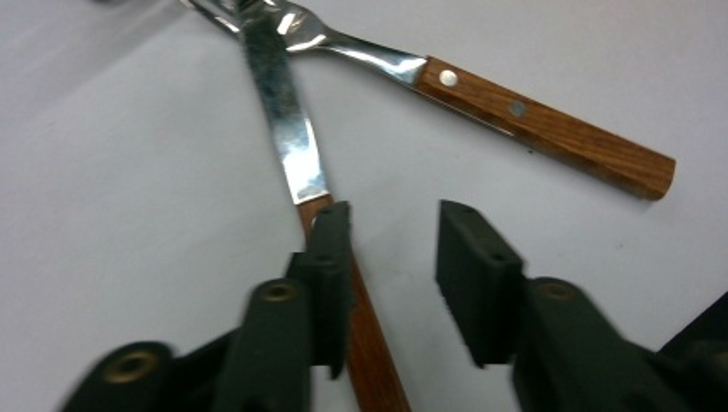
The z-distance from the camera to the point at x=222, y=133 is 145 millimetres.
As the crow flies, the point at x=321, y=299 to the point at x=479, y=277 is 32 millimetres.
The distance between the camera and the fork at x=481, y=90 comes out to 135 millimetres.
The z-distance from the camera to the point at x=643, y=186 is 132 millimetres.
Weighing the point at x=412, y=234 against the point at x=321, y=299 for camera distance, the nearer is the point at x=321, y=299.
